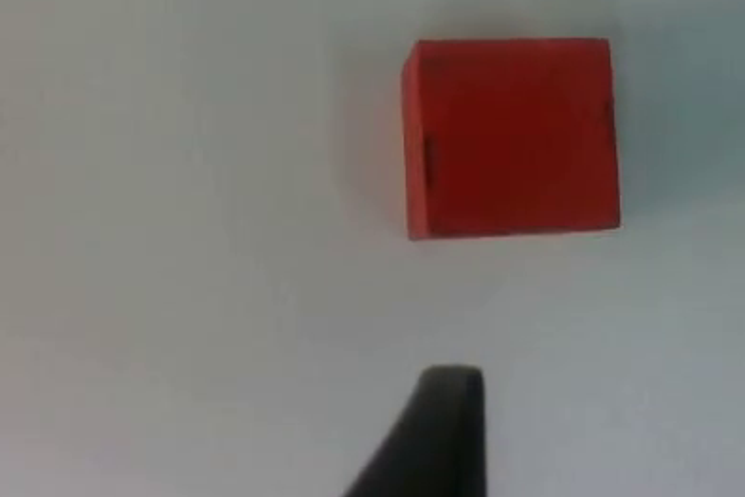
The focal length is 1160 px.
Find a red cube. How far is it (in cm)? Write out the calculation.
Pixel: (507, 118)
Opposite edges: (505, 40), (514, 231)
Apparent size = sqrt((514 - 505)^2 + (231 - 40)^2) = 191 px
Actual size: about 4.8 cm
Distance from the camera = focal length * actual size / apparent size = 1160 * 4.8 / 191 = 29.2 cm
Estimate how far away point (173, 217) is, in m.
0.32
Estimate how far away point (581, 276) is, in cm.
33.5
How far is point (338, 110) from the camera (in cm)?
32.7
